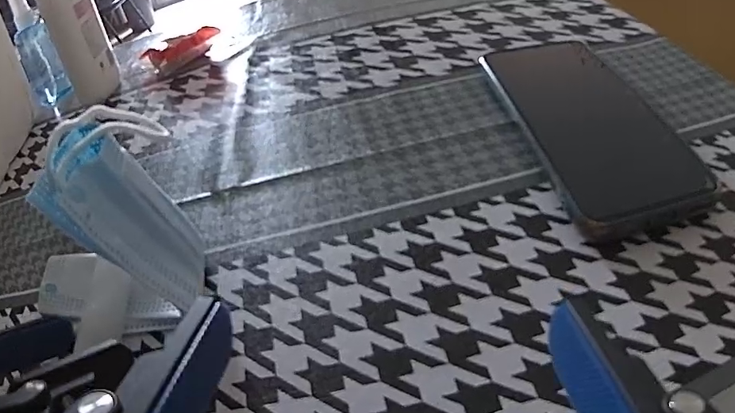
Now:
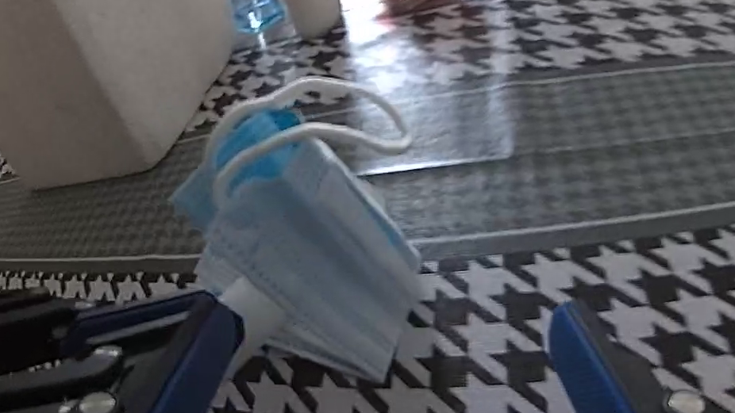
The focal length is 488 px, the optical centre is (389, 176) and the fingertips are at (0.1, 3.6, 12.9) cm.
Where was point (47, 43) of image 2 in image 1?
out of view
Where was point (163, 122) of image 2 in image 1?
out of view
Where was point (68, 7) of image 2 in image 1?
out of view
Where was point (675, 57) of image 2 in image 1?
[379, 88]
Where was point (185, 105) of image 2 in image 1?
out of view
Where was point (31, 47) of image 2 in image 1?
out of view
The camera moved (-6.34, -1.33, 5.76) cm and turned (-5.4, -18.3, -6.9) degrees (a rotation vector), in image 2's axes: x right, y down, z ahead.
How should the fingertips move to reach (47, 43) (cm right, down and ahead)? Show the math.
Same point in image 1: out of view, so can't triangulate
Estimated depth ≈ 22.7 cm
Right of the camera ≈ -20.2 cm
Down from the camera ≈ -7.8 cm
From the fingertips = (right, down, depth) − fingertips = (-20.2, -7.8, 22.7) − (0.1, 3.6, 12.9) = (-20.3, -11.4, 9.8) cm
Is that point where the fingertips would close? no
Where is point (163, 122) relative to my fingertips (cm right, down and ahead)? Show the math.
Same point in image 1: out of view, so can't triangulate
Estimated depth ≈ 29.9 cm
Right of the camera ≈ -15.1 cm
Down from the camera ≈ -3.6 cm
From the fingertips = (right, down, depth) − fingertips = (-15.1, -3.6, 29.9) − (0.1, 3.6, 12.9) = (-15.2, -7.2, 17.0) cm
Is that point where the fingertips would close? no
